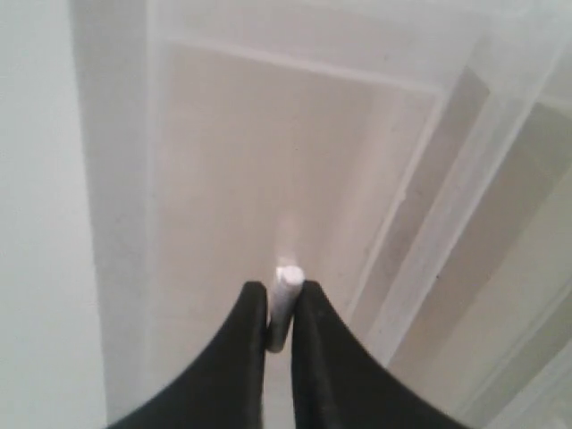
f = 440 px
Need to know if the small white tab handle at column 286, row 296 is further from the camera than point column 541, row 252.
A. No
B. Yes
A. No
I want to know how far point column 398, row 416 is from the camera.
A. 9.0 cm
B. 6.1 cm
B. 6.1 cm
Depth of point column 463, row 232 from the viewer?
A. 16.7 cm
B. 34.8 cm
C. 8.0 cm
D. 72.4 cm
A. 16.7 cm
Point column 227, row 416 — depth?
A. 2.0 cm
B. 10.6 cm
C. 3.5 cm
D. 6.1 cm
D. 6.1 cm
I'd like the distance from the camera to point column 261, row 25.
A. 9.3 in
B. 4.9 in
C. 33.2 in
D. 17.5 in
B. 4.9 in
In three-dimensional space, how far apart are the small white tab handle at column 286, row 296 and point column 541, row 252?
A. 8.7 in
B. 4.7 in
B. 4.7 in
